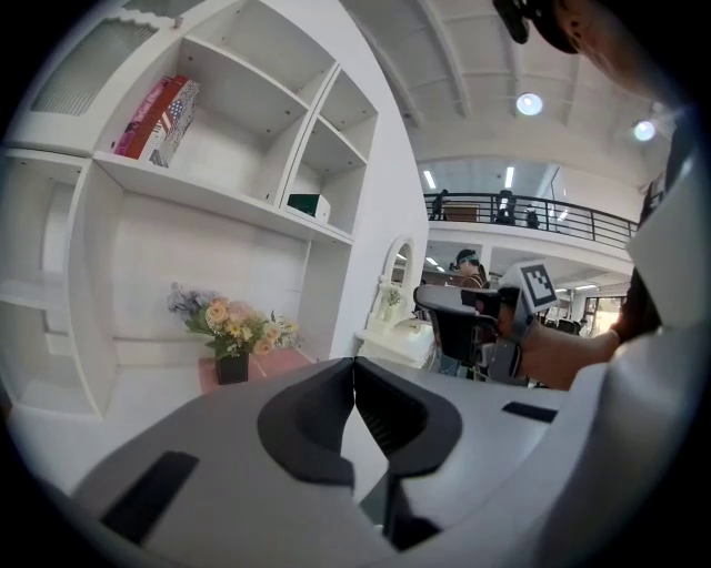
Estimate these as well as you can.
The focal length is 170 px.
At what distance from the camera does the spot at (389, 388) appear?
around 7.1 centimeters

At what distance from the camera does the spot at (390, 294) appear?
around 124.6 centimeters

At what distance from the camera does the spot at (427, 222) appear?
around 212.7 centimeters

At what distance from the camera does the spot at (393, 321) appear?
around 128.7 centimeters

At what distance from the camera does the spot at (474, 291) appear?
around 17.2 centimeters

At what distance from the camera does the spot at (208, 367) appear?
around 40.0 centimeters

